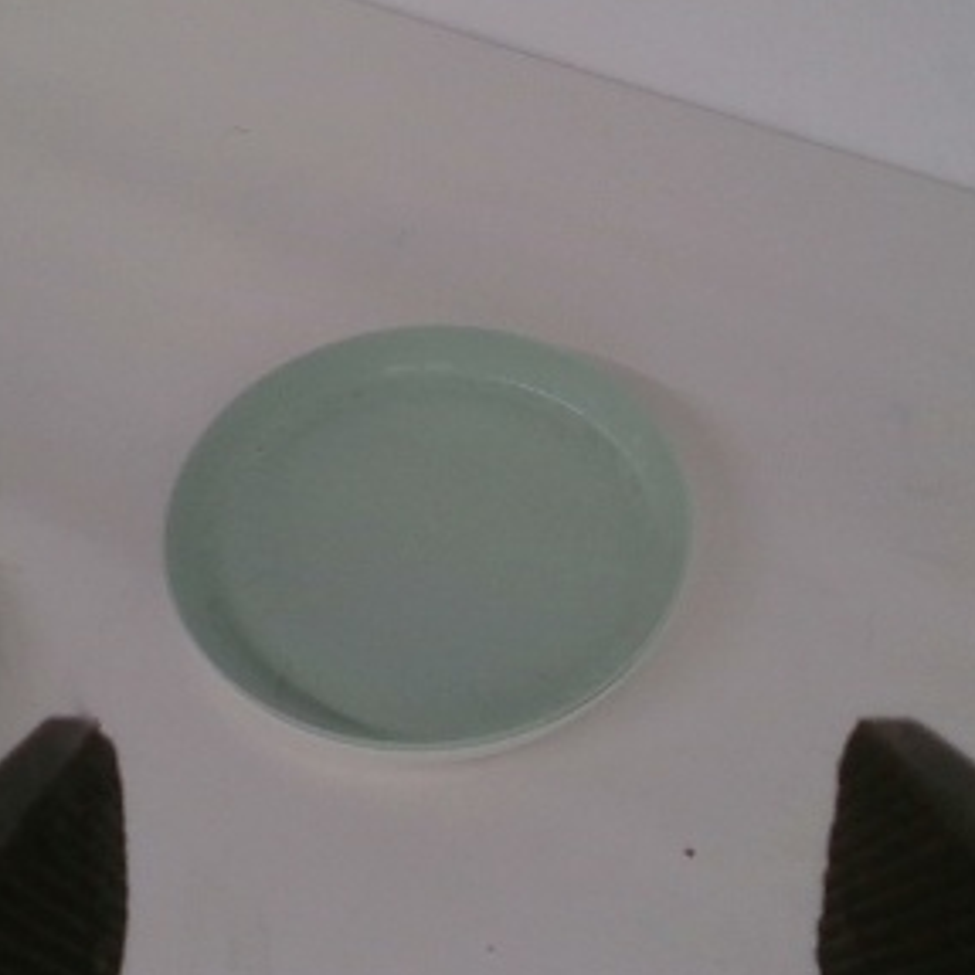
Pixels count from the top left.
<question>I'm wondering whether the pale mint green bowl is less wide than 90 mm.</question>
<answer>No.</answer>
